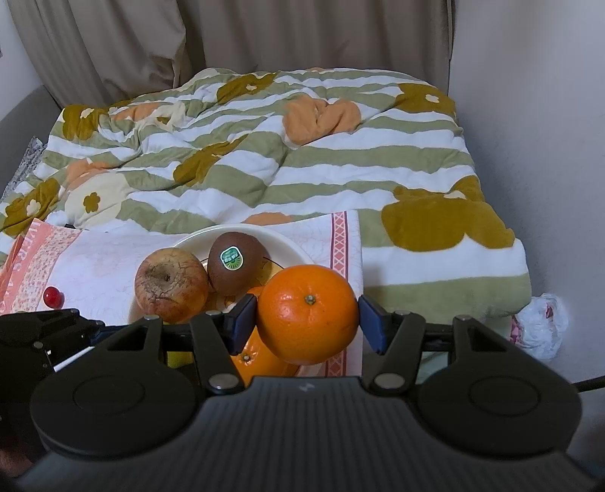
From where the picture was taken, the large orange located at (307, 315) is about 119 mm away.
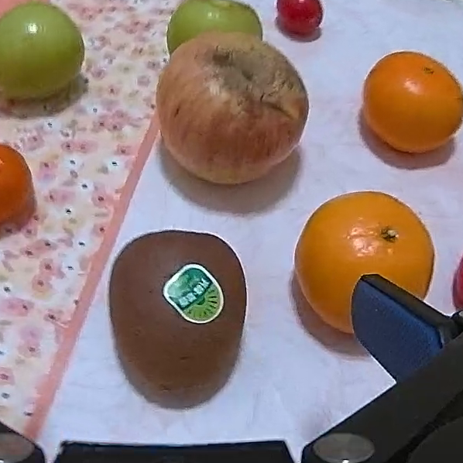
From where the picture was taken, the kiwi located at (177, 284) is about 199 mm away.
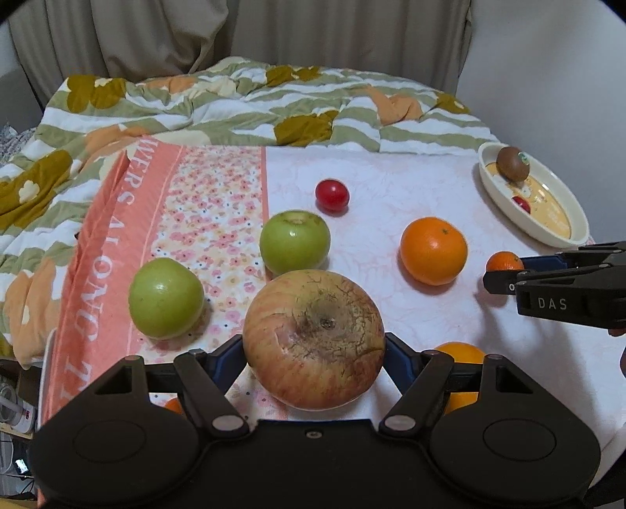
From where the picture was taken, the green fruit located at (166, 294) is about 166 mm away.
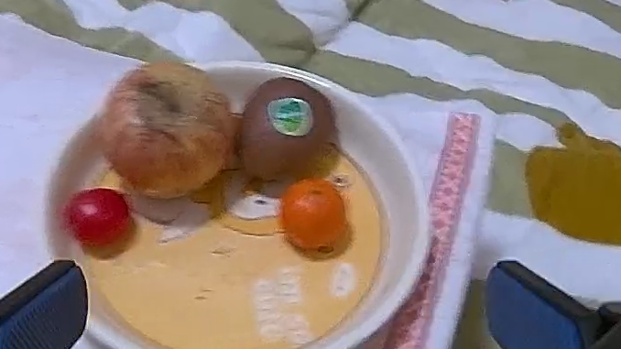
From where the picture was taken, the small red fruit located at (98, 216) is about 333 mm away.
